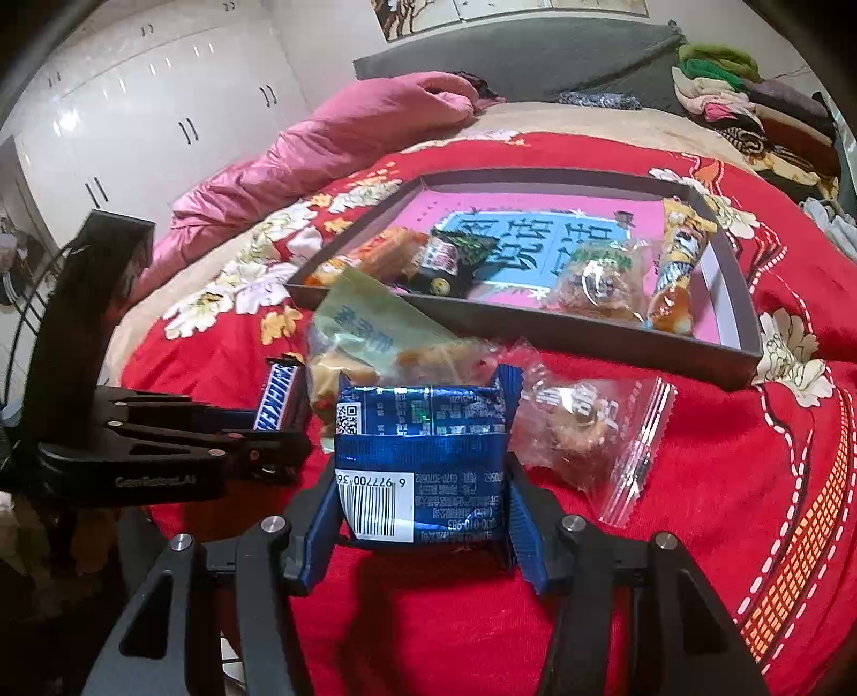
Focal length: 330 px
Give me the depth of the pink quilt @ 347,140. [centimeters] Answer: Roughly 62.8 cm.
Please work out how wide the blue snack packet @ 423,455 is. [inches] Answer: Roughly 2.0 in.
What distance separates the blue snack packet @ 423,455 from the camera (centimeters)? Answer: Roughly 9.3 cm.
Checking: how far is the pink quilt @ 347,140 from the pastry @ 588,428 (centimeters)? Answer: Roughly 82.2 cm.
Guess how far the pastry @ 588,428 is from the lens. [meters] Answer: Roughly 0.102 m.
